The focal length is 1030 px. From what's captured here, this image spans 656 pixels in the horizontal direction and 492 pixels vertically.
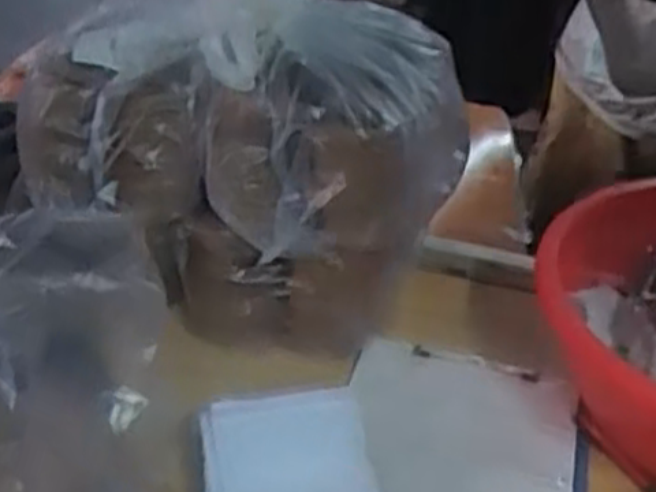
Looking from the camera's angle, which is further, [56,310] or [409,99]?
[409,99]

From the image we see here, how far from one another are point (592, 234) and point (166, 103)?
459mm

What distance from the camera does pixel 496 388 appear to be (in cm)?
95.3

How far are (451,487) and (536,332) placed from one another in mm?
223

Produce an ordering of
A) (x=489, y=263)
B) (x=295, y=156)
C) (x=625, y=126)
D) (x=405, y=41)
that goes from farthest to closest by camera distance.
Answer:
(x=625, y=126)
(x=489, y=263)
(x=405, y=41)
(x=295, y=156)

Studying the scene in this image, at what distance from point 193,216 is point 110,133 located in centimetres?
10.5

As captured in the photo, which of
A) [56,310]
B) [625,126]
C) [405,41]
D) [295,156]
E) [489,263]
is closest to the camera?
[56,310]

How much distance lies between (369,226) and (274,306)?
125 millimetres

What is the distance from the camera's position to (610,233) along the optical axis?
1.06 m

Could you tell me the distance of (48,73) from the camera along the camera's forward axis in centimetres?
91.6

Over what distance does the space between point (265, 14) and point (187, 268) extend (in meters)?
0.24

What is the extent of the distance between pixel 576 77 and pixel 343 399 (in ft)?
5.63

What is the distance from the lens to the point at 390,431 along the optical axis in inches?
34.48

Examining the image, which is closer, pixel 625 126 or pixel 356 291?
pixel 356 291

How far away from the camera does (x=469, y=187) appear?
183.9cm

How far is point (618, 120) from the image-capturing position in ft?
7.47

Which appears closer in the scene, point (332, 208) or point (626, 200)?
point (332, 208)

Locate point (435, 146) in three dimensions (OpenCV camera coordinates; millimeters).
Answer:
(97, -90, 948)

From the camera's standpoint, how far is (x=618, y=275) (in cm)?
109.8

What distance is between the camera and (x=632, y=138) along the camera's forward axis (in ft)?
7.55

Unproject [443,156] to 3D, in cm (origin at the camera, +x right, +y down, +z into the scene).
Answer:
(10.5, -8.2, 95.7)

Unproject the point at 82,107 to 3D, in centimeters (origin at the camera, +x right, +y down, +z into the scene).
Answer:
(-21.6, -12.2, 90.1)

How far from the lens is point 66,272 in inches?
27.16
